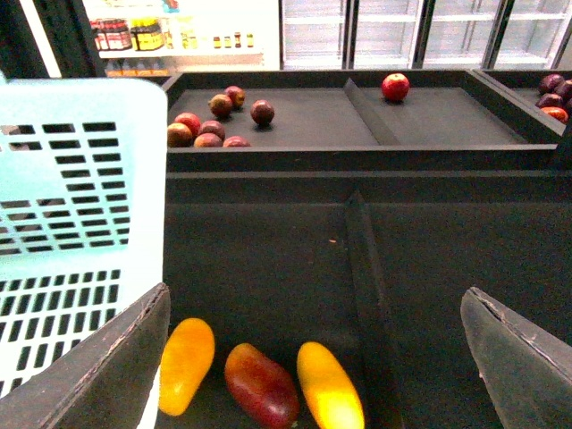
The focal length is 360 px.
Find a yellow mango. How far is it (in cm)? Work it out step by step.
Position in the image: (330, 389)
Edge pixels: (305, 399), (350, 378)
Size in pixels = sqrt((350 - 305)^2 + (399 - 378)^2) = 50 px
Real size: about 6.0 cm
Depth = focal length * real size / size in pixels = 360 * 6.0 / 50 = 43.2 cm
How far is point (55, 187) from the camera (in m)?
0.33
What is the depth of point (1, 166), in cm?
30.6
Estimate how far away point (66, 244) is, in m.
0.39
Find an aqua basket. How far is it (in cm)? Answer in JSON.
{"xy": [81, 102], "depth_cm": 28.1}
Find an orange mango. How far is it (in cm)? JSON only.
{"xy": [186, 365], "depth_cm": 43.1}
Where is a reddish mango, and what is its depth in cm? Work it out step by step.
Position in the image: (261, 387)
Edge pixels: (241, 408), (282, 367)
Size in pixels = sqrt((282 - 241)^2 + (408 - 367)^2) = 58 px
Real size: about 6.7 cm
Depth = focal length * real size / size in pixels = 360 * 6.7 / 58 = 41.6 cm
